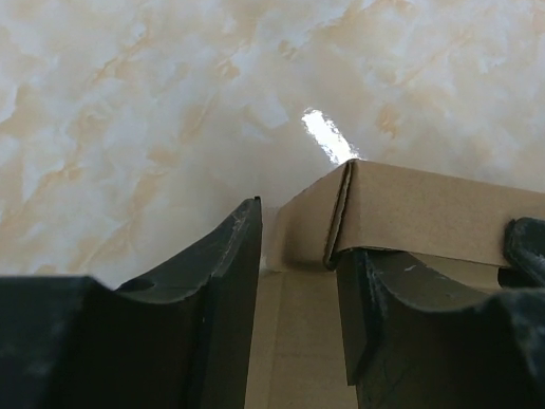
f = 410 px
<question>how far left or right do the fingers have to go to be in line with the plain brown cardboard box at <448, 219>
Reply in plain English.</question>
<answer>Taken left-right from the claw, the plain brown cardboard box at <448, 219> is located 38 mm right.</answer>
